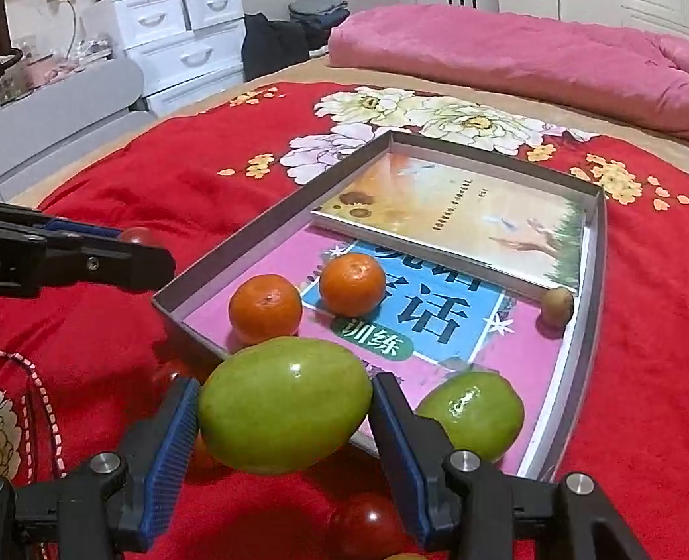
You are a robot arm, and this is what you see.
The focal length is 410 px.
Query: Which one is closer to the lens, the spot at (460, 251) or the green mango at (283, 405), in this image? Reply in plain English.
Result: That would be the green mango at (283, 405).
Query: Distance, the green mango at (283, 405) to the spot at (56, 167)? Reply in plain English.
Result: I get 128.4 centimeters.
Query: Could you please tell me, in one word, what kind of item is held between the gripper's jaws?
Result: Fruit
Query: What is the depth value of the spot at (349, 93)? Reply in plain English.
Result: Approximately 55.4 centimeters.
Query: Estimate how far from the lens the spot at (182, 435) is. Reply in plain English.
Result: 8.9 centimeters or so.
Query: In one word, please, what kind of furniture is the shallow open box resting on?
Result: Bed
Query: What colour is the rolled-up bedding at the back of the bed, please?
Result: Pink
